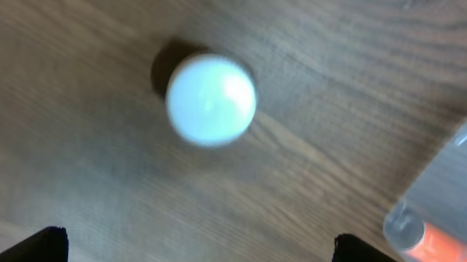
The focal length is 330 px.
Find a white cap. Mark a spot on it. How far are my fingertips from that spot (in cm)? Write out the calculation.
Where the fingertips would meet: pixel (195, 246), depth: about 9.5 cm
White cap: pixel (210, 89), depth: about 9.6 cm
Ahead = object depth - fingertip depth = 9.6 - 9.5 = 0.1 cm
Right of the fingertips: about 0.4 cm
Down from the fingertips: about -4.6 cm
Straight-line distance = sqrt(ahead^2 + right^2 + down^2) = sqrt(0.1^2 + 0.4^2 + (-4.6)^2) = 4.6 cm
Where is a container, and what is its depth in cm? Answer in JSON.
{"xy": [452, 219], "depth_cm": 24.2}
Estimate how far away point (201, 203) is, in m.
0.234
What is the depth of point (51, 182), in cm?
22.8
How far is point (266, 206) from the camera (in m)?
0.236
